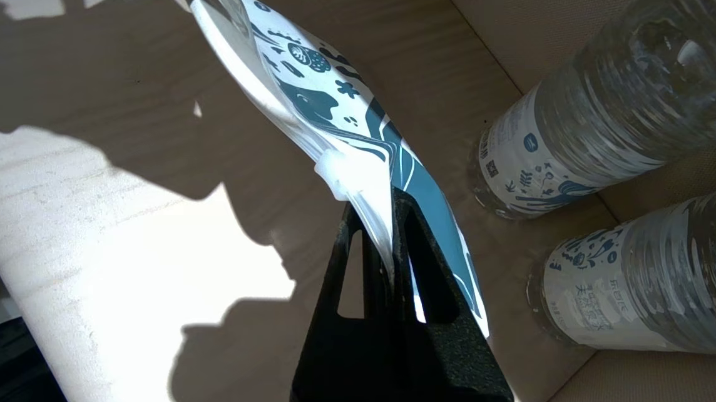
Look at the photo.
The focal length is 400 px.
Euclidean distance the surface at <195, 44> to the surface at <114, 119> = 7.1 centimetres.
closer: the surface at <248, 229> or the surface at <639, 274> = The surface at <639, 274>.
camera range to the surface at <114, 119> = 23.3 centimetres.
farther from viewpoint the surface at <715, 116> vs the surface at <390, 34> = The surface at <390, 34>.
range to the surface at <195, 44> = 26.0 centimetres.
